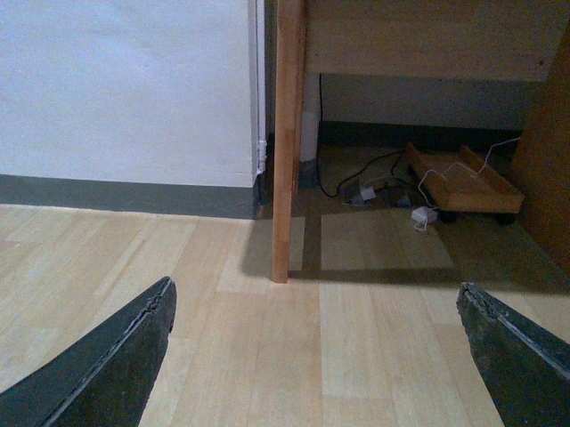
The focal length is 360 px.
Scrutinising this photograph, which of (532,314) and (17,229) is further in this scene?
(17,229)

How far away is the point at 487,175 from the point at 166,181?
105.5cm

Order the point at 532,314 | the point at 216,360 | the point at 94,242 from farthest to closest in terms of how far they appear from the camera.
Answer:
the point at 94,242 → the point at 532,314 → the point at 216,360

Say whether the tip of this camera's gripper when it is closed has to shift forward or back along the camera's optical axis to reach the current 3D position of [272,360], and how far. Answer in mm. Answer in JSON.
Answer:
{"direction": "forward", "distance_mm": 573}

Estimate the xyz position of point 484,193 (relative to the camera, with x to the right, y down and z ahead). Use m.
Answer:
(0.609, -0.077, 1.078)

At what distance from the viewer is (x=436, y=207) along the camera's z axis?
1.139 meters

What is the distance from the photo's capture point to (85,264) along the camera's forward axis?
0.902 metres

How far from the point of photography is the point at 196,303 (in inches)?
31.44

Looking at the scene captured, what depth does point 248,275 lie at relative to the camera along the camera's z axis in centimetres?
88.5

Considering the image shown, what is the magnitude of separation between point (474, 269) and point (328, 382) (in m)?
0.528

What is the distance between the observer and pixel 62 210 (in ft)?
3.734

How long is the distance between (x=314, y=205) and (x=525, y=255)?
0.623 metres

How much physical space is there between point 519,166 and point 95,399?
1.365 meters

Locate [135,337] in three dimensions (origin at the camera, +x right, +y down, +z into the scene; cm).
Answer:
(-3.3, 2.6, 7.8)

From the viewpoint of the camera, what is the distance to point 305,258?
945 mm

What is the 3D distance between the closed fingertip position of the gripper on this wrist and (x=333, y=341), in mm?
662

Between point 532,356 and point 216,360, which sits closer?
point 532,356

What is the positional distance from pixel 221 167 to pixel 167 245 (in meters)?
0.276

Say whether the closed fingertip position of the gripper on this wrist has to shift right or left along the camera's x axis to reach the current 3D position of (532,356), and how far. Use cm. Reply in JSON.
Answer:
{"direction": "right", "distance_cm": 4.3}

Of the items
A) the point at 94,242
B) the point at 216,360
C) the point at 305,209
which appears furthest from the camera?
the point at 305,209

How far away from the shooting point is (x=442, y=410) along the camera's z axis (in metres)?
0.594

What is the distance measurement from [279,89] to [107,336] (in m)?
0.648

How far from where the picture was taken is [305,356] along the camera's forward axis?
684 millimetres

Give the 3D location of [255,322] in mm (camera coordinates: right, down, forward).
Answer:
(-63, 221, 756)

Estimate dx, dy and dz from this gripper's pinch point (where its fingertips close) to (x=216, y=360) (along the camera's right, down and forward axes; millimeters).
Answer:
(-138, 249, 572)

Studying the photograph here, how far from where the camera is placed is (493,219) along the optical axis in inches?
44.57

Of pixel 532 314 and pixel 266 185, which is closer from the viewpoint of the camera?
pixel 532 314
